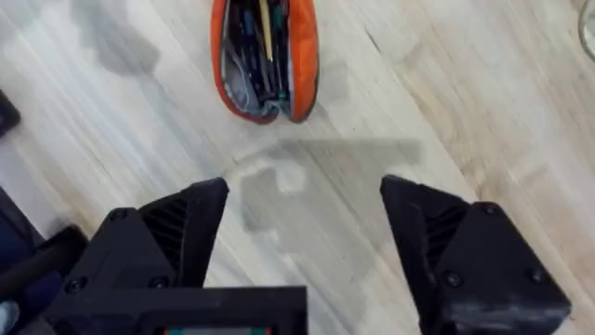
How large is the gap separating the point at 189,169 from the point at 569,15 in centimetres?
47.2

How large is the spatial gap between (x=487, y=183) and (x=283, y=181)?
9.62 inches

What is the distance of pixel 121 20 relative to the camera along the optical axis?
380 millimetres

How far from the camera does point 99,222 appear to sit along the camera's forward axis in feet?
1.32

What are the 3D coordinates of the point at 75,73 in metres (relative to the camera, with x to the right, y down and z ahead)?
(-0.255, -0.100, 0.384)

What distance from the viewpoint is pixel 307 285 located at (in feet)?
1.36

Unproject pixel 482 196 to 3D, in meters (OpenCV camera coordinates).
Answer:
(0.218, 0.041, 0.408)

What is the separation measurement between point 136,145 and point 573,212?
52.8cm

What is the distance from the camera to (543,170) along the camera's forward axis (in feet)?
1.33

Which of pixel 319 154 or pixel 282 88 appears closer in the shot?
pixel 282 88

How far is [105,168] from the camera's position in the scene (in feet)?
1.30

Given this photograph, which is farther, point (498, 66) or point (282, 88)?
point (498, 66)

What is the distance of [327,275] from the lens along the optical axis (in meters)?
0.41

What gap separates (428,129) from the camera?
0.40m

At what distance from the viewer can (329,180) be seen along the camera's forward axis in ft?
1.32

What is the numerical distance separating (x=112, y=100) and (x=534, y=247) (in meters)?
0.53

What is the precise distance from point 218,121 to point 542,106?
0.38 metres

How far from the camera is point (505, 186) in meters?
0.41

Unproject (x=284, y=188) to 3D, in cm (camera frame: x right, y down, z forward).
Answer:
(-2.0, 3.0, 40.2)

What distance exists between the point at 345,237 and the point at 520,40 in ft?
1.00

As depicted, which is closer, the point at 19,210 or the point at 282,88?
the point at 282,88
